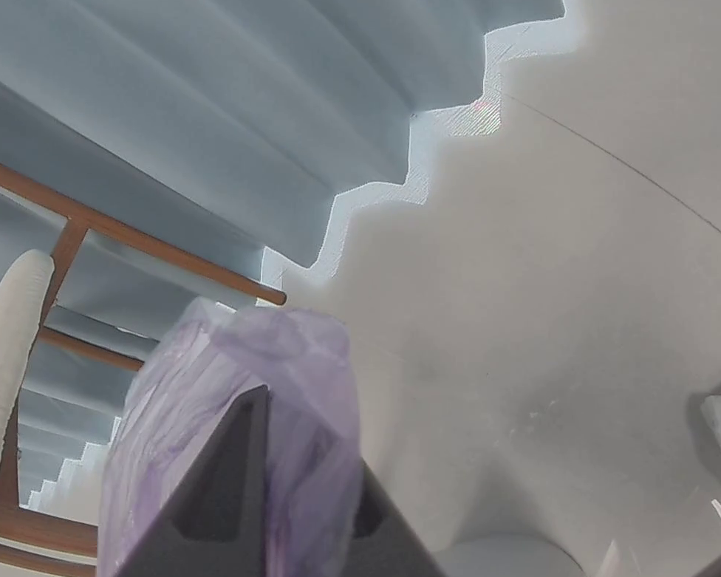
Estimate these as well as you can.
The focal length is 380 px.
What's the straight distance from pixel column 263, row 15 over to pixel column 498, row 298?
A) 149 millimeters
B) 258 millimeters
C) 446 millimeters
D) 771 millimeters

C) 446 millimeters

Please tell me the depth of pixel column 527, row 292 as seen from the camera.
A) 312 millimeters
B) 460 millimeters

B) 460 millimeters

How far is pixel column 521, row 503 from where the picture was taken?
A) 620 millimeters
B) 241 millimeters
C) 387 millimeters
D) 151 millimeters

C) 387 millimeters

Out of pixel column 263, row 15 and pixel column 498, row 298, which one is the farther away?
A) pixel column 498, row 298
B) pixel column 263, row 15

A) pixel column 498, row 298

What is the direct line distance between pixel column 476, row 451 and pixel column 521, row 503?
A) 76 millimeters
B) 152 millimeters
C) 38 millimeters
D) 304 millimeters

A) 76 millimeters

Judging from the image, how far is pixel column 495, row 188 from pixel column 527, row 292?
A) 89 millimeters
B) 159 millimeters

B) 159 millimeters

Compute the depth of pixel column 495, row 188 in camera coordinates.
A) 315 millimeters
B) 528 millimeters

B) 528 millimeters

